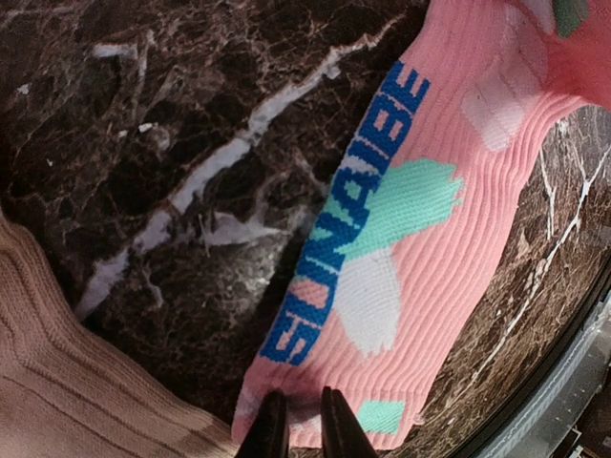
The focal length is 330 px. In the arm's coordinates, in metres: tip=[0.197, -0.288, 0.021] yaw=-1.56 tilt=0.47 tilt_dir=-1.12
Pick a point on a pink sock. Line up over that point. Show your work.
Pink sock: pixel (404, 247)
Going straight down, the gripper lands at: (292, 386)
Error right in the image ≈ 0.033 m
Error up in the image ≈ 0.047 m
Image right, in the arm's axes = (cos(yaw), sin(yaw)) = (cos(-1.56), sin(-1.56)) = (0.011, -1.000)
Image up, in the arm's axes = (-sin(yaw), cos(yaw)) = (1.000, 0.011)
Move = error right * image right + error up * image up = 0.033 * (0.011, -1.000) + 0.047 * (1.000, 0.011) = (0.047, -0.032) m
Goal = tip + move = (0.197, -0.288) + (0.047, -0.032) = (0.244, -0.320) m
Distance to move = sqrt(0.047^2 + (-0.032)^2) = 0.057 m
Lined up already (within 0.02 m)? 0.057 >= 0.02, so no
